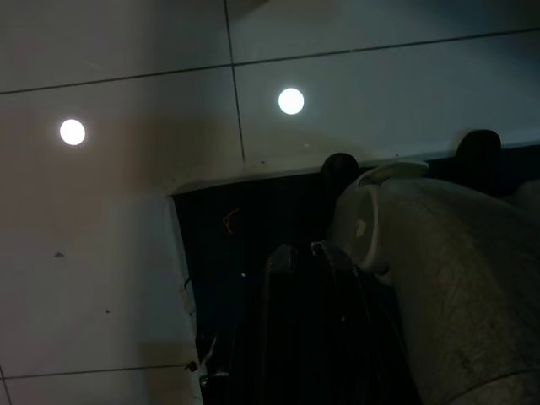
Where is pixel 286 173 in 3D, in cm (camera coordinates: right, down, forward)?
(2.3, -4.9, 60.1)

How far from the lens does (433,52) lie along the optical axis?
1.898 feet

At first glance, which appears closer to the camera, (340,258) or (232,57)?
(340,258)

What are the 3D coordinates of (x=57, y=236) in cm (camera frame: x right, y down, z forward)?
(-39.3, 6.4, 62.5)

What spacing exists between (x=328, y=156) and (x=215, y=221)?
0.23 meters

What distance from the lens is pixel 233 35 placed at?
56.9 centimetres

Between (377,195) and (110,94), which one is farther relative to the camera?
(110,94)

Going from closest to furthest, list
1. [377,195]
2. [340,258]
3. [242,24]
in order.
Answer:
[340,258] < [377,195] < [242,24]

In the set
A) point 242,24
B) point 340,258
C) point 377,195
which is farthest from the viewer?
point 242,24

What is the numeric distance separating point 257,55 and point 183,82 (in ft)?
0.44

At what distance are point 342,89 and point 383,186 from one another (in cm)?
35.5

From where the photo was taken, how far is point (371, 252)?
0.849 feet

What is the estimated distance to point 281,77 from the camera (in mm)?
582

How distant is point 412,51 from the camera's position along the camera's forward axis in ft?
1.90

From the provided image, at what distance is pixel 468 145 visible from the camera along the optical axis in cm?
57.6

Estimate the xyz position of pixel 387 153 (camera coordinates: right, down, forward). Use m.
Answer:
(0.198, -0.084, 0.598)

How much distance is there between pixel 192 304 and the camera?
0.61 m

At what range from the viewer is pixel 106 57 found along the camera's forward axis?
576 millimetres

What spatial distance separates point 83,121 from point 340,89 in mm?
445

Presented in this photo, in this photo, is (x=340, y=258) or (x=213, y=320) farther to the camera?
(x=213, y=320)

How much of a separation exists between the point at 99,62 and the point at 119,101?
7.1 centimetres

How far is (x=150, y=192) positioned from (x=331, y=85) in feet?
1.19

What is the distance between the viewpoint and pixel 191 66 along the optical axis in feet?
1.90
